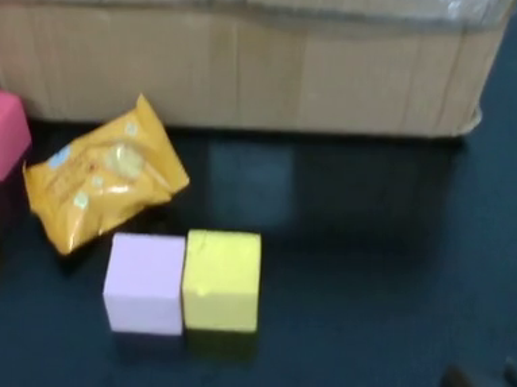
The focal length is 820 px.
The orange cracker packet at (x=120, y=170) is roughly 5 centimeters across.
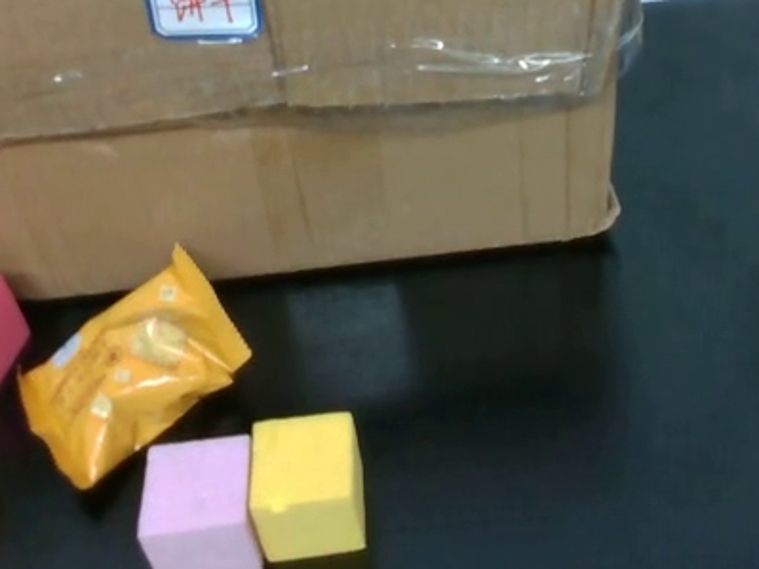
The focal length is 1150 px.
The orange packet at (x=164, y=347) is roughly 5 centimeters across.
